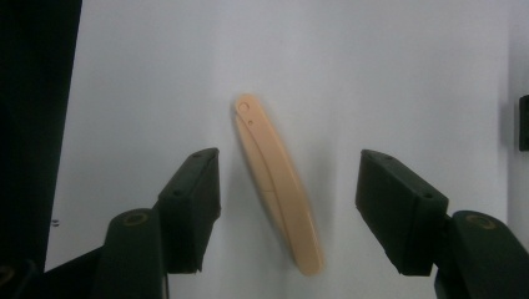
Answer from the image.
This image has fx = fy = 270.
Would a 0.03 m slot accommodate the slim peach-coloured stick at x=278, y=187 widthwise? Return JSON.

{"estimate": true}

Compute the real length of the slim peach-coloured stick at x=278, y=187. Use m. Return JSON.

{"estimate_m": 0.082}

